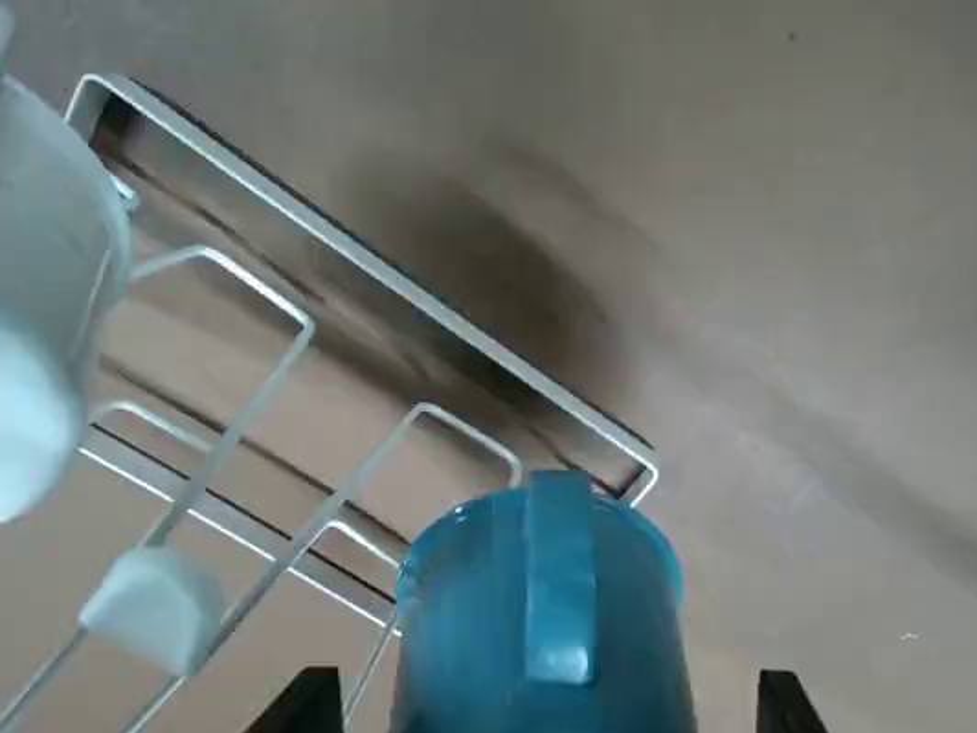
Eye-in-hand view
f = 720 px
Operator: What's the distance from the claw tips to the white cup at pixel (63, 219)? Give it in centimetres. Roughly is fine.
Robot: Approx. 14 cm
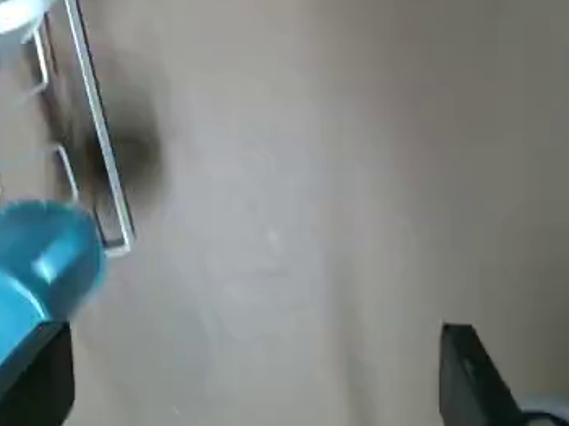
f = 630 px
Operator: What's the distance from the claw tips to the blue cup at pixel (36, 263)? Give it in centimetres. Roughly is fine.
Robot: Approx. 21 cm
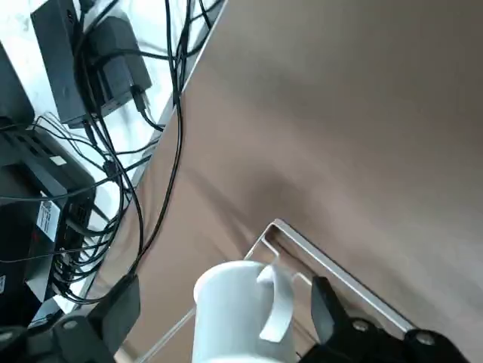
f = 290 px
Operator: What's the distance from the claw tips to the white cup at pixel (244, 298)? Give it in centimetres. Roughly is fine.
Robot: Approx. 4 cm
